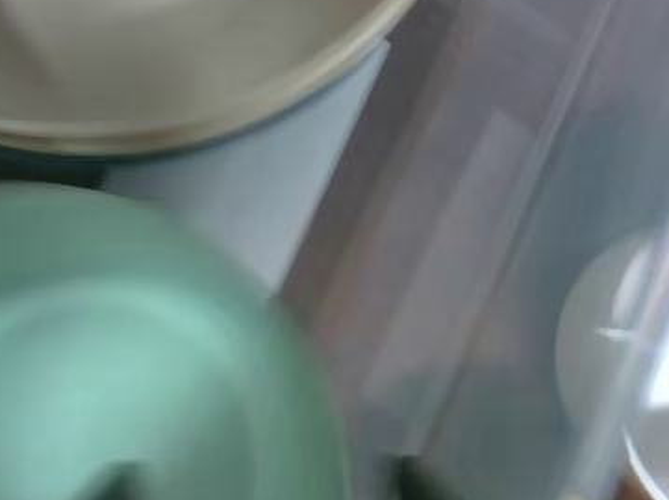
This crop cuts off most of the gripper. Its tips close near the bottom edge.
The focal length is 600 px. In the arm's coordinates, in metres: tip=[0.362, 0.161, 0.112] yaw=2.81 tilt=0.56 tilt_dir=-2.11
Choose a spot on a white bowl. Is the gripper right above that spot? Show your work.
White bowl: pixel (82, 45)
Spot straight below the gripper: (205, 411)
Gap right in the picture ≈ -0.043 m
Gap up in the picture ≈ 0.116 m
Picture right, in the arm's axes = (cos(yaw), sin(yaw)) = (cos(2.81), sin(2.81)) = (-0.946, 0.326)
Picture up, in the arm's axes = (-sin(yaw), cos(yaw)) = (-0.326, -0.946)
Move = gap right × picture right + gap up × picture up = -0.043 × (-0.946, 0.326) + 0.116 × (-0.326, -0.946) = (0.003, -0.124) m
New position = tip + move = (0.362, 0.161) + (0.003, -0.124) = (0.365, 0.037) m
Distance to move = √(0.003² + (-0.124)²) = 0.124 m
Lined up (within 0.02 m)? 0.124 ≥ 0.02, so no
